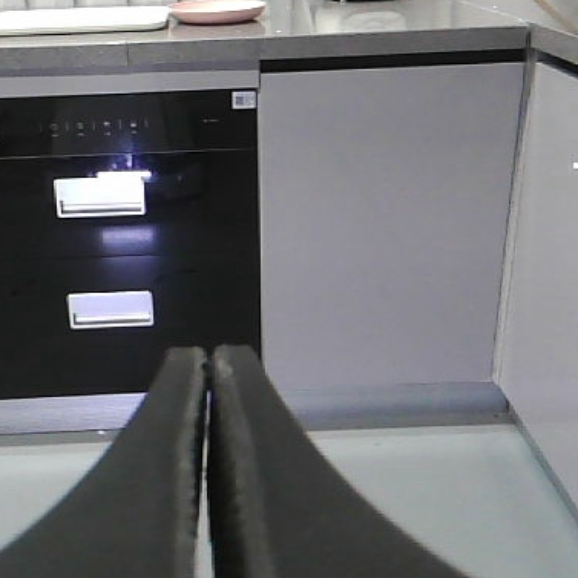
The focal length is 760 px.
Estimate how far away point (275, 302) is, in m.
1.492
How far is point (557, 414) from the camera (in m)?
1.265
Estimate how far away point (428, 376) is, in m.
1.562
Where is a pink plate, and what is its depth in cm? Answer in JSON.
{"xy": [216, 11], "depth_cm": 143.3}
